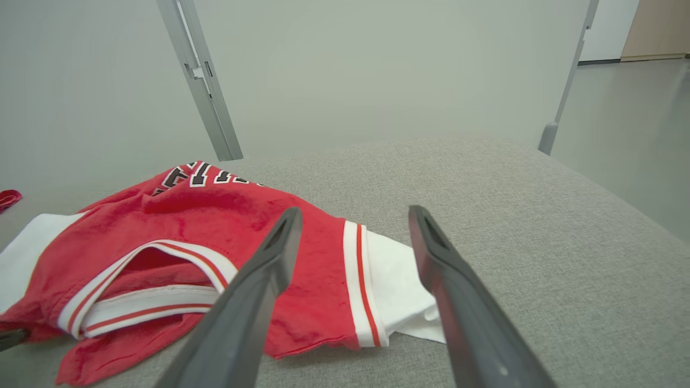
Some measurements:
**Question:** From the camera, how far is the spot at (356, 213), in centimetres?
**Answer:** I'd estimate 29 centimetres.

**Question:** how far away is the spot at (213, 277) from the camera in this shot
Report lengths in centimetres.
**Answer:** The camera is 19 centimetres from the spot at (213, 277).

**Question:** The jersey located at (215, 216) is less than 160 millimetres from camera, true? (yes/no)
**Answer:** No.

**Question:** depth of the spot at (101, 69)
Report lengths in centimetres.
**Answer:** Estimated at 62 centimetres.

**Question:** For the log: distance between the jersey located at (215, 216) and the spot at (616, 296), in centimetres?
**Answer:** Close to 33 centimetres.

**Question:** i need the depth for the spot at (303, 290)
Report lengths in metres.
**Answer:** Around 0.19 metres.

